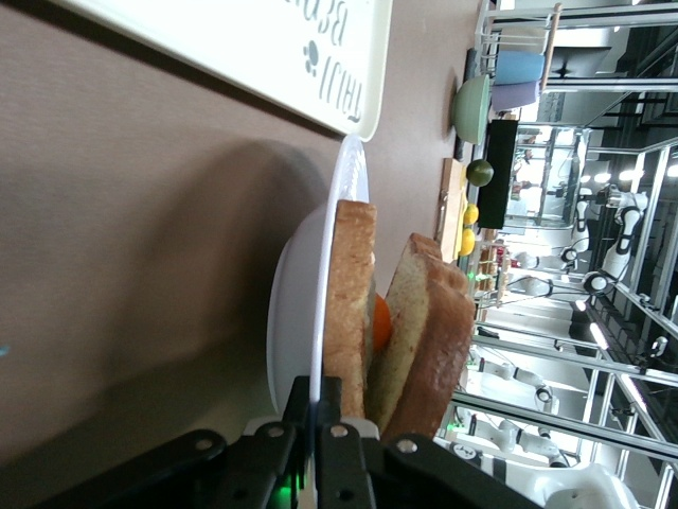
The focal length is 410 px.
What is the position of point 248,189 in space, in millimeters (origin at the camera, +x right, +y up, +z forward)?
(-47, 35, 206)

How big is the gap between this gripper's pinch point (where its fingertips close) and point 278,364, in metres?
0.026

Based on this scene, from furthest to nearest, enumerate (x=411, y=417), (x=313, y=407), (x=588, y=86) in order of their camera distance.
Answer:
(x=588, y=86)
(x=411, y=417)
(x=313, y=407)

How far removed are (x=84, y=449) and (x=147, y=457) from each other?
53mm

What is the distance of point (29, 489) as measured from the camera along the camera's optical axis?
0.403 ft

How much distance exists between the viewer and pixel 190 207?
169 mm

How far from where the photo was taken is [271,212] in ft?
0.751

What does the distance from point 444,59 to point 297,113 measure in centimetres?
52.5

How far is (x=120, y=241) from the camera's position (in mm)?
140

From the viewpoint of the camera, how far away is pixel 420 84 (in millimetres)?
524

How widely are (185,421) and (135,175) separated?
109 mm

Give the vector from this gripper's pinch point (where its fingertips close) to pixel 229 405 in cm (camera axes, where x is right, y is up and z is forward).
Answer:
(-4.8, -1.3, 4.7)

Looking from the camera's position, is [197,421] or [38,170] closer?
[38,170]

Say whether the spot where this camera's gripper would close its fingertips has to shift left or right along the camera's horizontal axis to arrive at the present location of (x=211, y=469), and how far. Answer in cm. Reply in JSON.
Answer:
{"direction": "left", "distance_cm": 2.4}

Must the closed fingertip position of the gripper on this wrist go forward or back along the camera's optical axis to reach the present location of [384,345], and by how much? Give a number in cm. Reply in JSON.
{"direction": "forward", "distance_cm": 3.2}

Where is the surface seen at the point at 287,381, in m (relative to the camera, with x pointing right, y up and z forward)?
(-0.022, -0.050, 0.168)

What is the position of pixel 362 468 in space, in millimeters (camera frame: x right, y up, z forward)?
(5, -49, 96)

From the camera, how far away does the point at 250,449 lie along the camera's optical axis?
0.110 metres

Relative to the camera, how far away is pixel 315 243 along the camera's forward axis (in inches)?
6.90

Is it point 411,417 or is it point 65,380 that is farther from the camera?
point 411,417

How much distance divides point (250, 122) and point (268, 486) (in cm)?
16.4

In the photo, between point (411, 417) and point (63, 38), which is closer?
point (63, 38)

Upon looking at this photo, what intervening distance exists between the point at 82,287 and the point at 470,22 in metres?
0.981

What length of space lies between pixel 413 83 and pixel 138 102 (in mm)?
419

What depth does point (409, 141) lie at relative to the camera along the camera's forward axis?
513mm

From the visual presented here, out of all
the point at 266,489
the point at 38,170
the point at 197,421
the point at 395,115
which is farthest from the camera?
the point at 395,115

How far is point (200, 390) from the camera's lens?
0.620 ft
